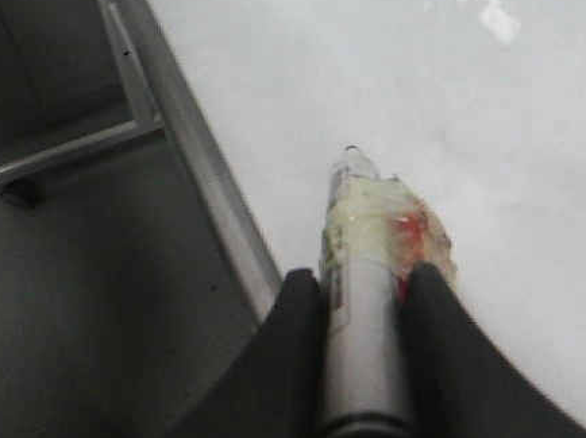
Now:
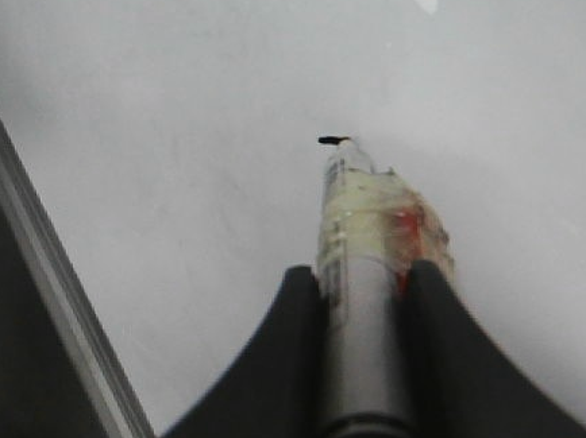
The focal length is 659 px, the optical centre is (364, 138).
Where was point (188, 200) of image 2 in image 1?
[390, 165]
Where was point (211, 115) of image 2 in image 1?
[416, 91]
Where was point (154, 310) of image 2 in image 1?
hidden
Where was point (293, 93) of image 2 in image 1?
[500, 71]
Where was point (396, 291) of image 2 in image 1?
on the gripper
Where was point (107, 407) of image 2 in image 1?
hidden
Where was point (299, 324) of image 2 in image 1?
on the gripper
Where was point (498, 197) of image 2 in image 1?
out of view
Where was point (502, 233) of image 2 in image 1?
out of view
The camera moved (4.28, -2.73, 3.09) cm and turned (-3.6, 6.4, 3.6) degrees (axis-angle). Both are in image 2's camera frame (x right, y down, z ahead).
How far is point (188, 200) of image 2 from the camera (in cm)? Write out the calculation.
Match in image 1: (390, 165)
Lens distortion: small
With the camera's turn undone = (390, 165) rotated by (3.6, -6.4, -3.6) degrees = (317, 124)
Disparity in x = 317 - 188 = 129 px
Pixels from centre = 317 - 364 = -47 px
Depth = (focal length * move right - pixels from centre * move ahead) / disparity = (659 * 4.28 - (-47) * 3.09) / 129 = (2820.52 - (-145.23)) / 129 = 2965.75 / 129 = 23.0 cm
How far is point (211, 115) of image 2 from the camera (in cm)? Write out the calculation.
Match in image 1: (416, 91)
Lens distortion: small
With the camera's turn undone = (416, 91) rotated by (3.6, -6.4, -3.6) degrees = (338, 48)
Disparity in x = 338 - 211 = 127 px
Pixels from centre = 338 - 364 = -26 px
Depth = (focal length * move right - pixels from centre * move ahead) / disparity = (659 * 4.28 - (-26) * 3.09) / 127 = (2820.52 - (-80.34)) / 127 = 2900.86 / 127 = 22.8 cm
